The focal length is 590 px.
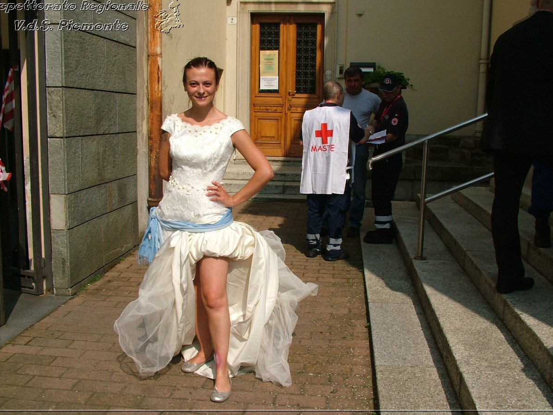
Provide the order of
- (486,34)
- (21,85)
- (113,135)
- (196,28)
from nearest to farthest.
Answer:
(21,85)
(113,135)
(196,28)
(486,34)

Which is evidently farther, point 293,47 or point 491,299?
point 293,47

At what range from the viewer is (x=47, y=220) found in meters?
5.07

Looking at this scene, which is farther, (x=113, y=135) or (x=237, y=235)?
(x=113, y=135)

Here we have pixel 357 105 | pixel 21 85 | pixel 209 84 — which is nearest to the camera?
pixel 209 84

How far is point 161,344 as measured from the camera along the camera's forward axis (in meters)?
3.52

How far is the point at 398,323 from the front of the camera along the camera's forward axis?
14.3 feet

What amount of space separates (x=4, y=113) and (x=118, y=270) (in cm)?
182

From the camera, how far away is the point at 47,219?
16.6 feet

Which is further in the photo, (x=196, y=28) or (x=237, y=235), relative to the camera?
(x=196, y=28)

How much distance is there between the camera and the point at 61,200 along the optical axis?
16.6ft

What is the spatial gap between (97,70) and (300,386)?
352 centimetres

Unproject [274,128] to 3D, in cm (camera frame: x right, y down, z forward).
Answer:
(-3, -155, 1161)

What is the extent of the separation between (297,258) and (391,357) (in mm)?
2752

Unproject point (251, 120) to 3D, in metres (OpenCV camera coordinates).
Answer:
(-0.48, -1.70, 11.63)

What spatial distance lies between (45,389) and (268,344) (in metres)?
1.35

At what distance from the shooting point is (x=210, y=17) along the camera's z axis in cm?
984

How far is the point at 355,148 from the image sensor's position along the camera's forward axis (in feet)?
22.8

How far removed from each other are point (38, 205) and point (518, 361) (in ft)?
12.8

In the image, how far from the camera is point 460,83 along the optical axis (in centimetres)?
1091

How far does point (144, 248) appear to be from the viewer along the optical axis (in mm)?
3606

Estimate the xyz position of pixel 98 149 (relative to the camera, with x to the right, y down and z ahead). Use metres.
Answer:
(-1.67, -0.54, 5.56)

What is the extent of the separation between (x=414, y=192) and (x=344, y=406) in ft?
20.5
